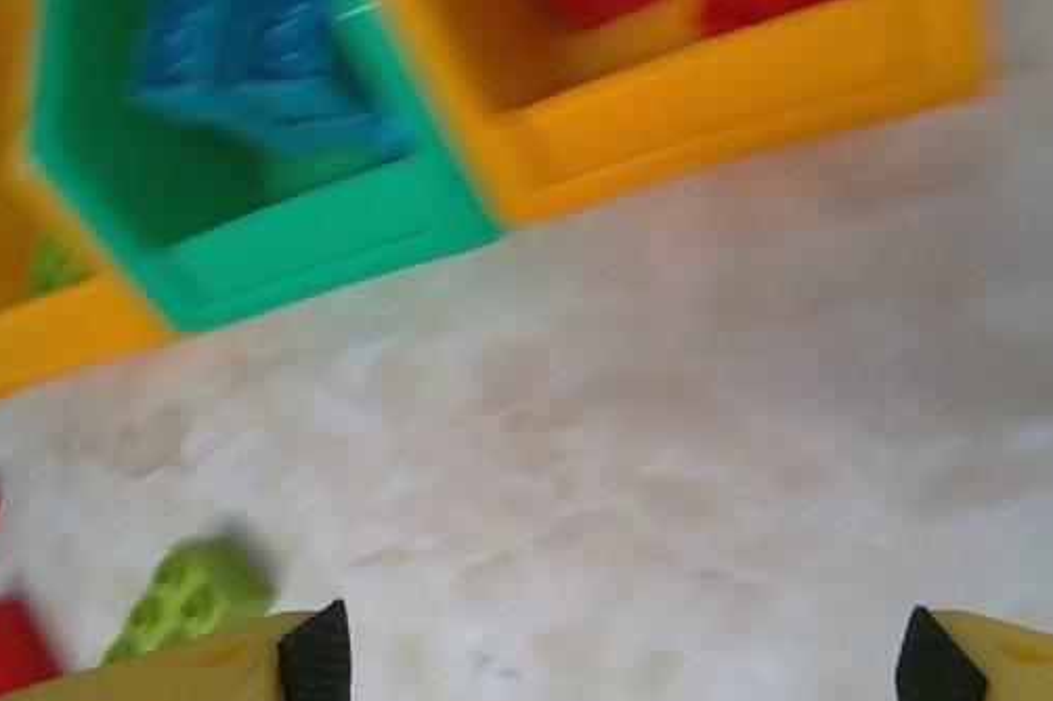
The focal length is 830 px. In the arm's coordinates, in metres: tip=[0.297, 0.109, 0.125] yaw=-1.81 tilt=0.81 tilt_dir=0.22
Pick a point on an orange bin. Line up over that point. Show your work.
Orange bin: pixel (567, 120)
Going straight down, the gripper lands at: (827, 600)
Error right in the picture ≈ -0.042 m
Error up in the picture ≈ 0.109 m
Picture right, in the arm's axes = (cos(yaw), sin(yaw)) = (cos(-1.81), sin(-1.81)) = (-0.237, -0.972)
Picture up, in the arm's axes = (-sin(yaw), cos(yaw)) = (0.972, -0.237)
Move = error right · picture right + error up · picture up = -0.042 · (-0.237, -0.972) + 0.109 · (0.972, -0.237) = (0.116, 0.015) m
Target = tip + move = (0.297, 0.109) + (0.116, 0.015) = (0.413, 0.124) m
Distance to move = √(0.116² + 0.015²) = 0.117 m
Already lined up (within 0.02 m)? 0.117 ≥ 0.02, so no
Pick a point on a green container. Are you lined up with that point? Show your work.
Green container: pixel (227, 231)
Going straight down, the gripper lands at: (827, 600)
Error right in the picture ≈ -0.150 m
Error up in the picture ≈ 0.100 m
Picture right, in the arm's axes = (cos(yaw), sin(yaw)) = (cos(-1.81), sin(-1.81)) = (-0.237, -0.972)
Picture up, in the arm's axes = (-sin(yaw), cos(yaw)) = (0.972, -0.237)
Move = error right · picture right + error up · picture up = -0.150 · (-0.237, -0.972) + 0.100 · (0.972, -0.237) = (0.133, 0.122) m
Target = tip + move = (0.297, 0.109) + (0.133, 0.122) = (0.430, 0.231) m
Distance to move = √(0.133² + 0.122²) = 0.180 m
Lined up (within 0.02 m)? 0.180 ≥ 0.02, so no
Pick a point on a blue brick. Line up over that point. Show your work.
Blue brick: pixel (185, 26)
Going straight down, the gripper lands at: (827, 600)
Error right in the picture ≈ -0.163 m
Error up in the picture ≈ 0.164 m
Picture right, in the arm's axes = (cos(yaw), sin(yaw)) = (cos(-1.81), sin(-1.81)) = (-0.237, -0.972)
Picture up, in the arm's axes = (-sin(yaw), cos(yaw)) = (0.972, -0.237)
Move = error right · picture right + error up · picture up = -0.163 · (-0.237, -0.972) + 0.164 · (0.972, -0.237) = (0.198, 0.120) m
Target = tip + move = (0.297, 0.109) + (0.198, 0.120) = (0.495, 0.229) m
Distance to move = √(0.198² + 0.120²) = 0.232 m
Already lined up (within 0.02 m)? 0.232 ≥ 0.02, so no
